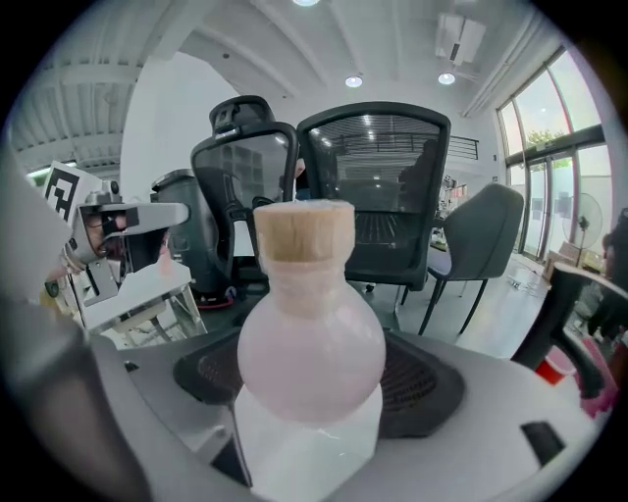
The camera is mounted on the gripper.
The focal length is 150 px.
Compute the norm of the vector from the bottle near <309, 333> to point <415, 214>. Roughly is fine.
roughly 580 millimetres
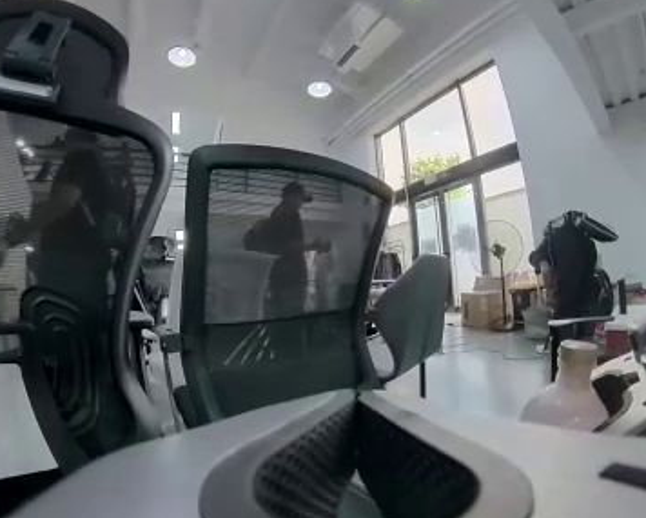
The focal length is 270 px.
Compute the norm of the vector from point <436, 51> to point <323, 148>. Roughly is fine.
roughly 3664 millimetres
